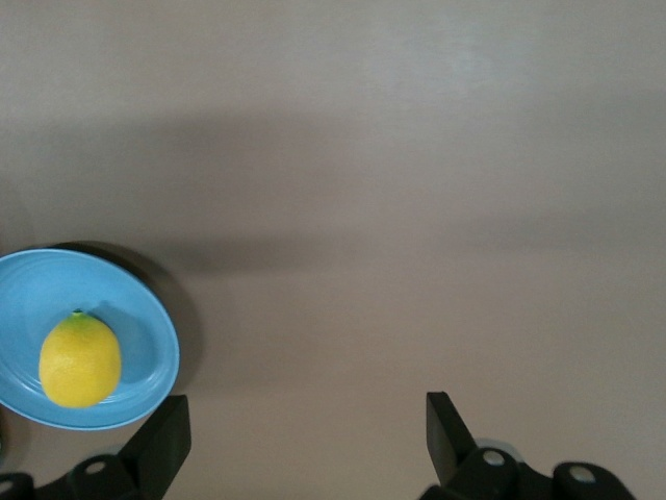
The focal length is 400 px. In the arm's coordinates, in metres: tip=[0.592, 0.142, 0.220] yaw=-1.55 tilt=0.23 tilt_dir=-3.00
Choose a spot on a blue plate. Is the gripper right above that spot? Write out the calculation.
Blue plate: pixel (47, 283)
Going straight down, the gripper lands at: (313, 233)
Error right in the picture ≈ -0.247 m
Error up in the picture ≈ -0.038 m
Picture right, in the arm's axes = (cos(yaw), sin(yaw)) = (cos(-1.55), sin(-1.55)) = (0.021, -1.000)
Picture up, in the arm's axes = (-sin(yaw), cos(yaw)) = (1.000, 0.021)
Move = error right × picture right + error up × picture up = -0.247 × (0.021, -1.000) + (-0.038) × (1.000, 0.021) = (-0.043, 0.246) m
Target = tip + move = (0.592, 0.142) + (-0.043, 0.246) = (0.549, 0.388) m
Distance to move = √((-0.043)² + 0.246²) = 0.250 m
Lined up (within 0.02 m)? 0.250 ≥ 0.02, so no
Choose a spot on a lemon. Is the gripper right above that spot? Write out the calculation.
Lemon: pixel (79, 356)
Going straight down, the gripper lands at: (313, 233)
Error right in the picture ≈ -0.202 m
Error up in the picture ≈ -0.086 m
Picture right, in the arm's axes = (cos(yaw), sin(yaw)) = (cos(-1.55), sin(-1.55)) = (0.021, -1.000)
Picture up, in the arm's axes = (-sin(yaw), cos(yaw)) = (1.000, 0.021)
Move = error right × picture right + error up × picture up = -0.202 × (0.021, -1.000) + (-0.086) × (1.000, 0.021) = (-0.090, 0.200) m
Target = tip + move = (0.592, 0.142) + (-0.090, 0.200) = (0.502, 0.342) m
Distance to move = √((-0.090)² + 0.200²) = 0.219 m
Lined up (within 0.02 m)? 0.219 ≥ 0.02, so no
